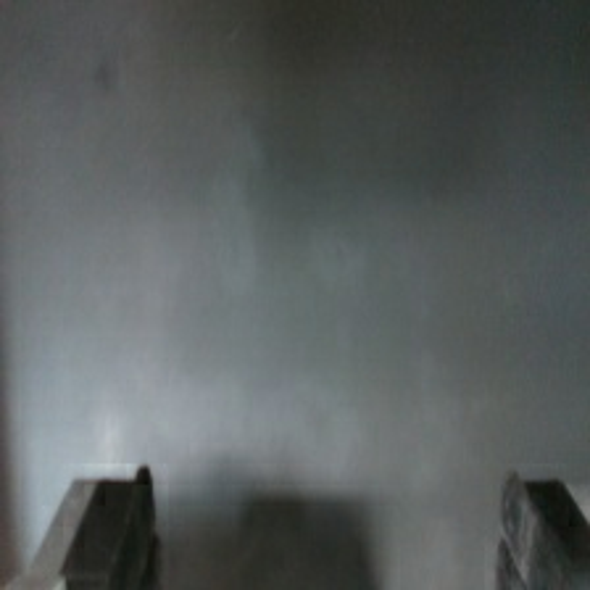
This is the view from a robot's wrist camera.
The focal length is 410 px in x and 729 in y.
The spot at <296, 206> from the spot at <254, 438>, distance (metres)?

Around 0.044 m, point to point.

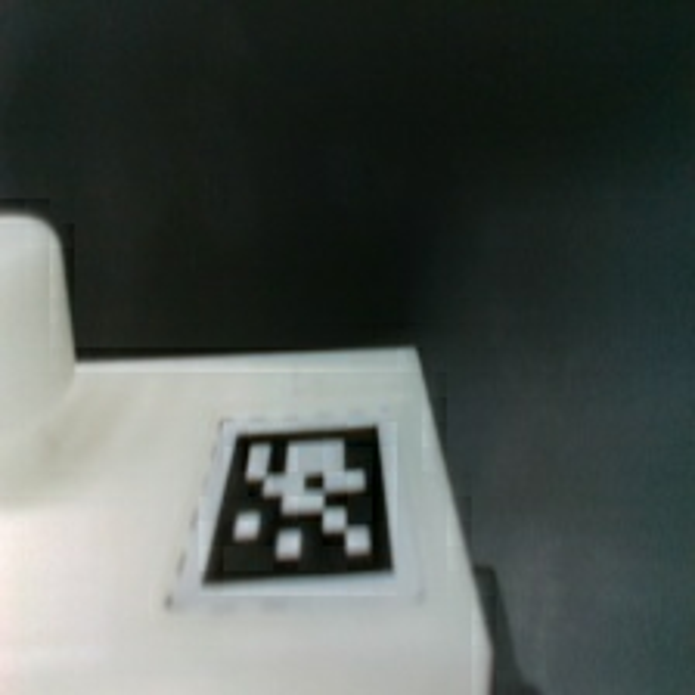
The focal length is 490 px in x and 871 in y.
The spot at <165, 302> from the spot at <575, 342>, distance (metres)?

Around 0.094 m, point to point.

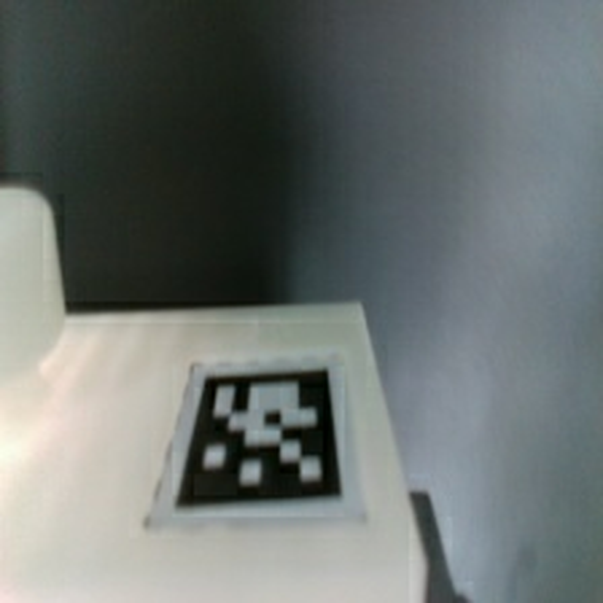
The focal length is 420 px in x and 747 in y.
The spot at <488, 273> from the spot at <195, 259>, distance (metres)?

Around 0.077 m, point to point.

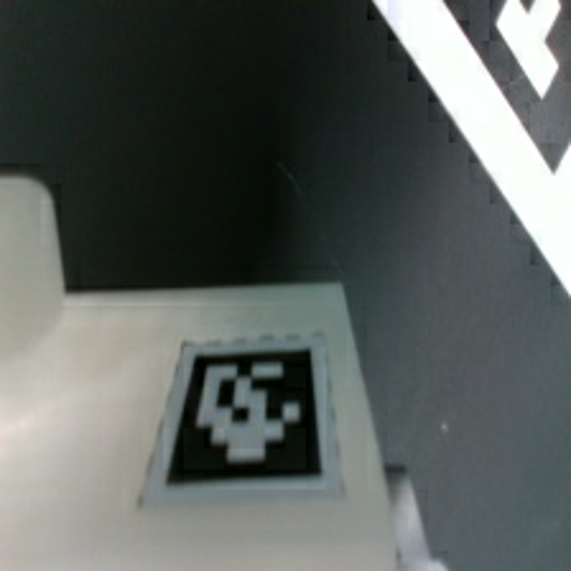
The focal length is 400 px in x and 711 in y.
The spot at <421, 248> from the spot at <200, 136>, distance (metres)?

Around 0.067 m, point to point.

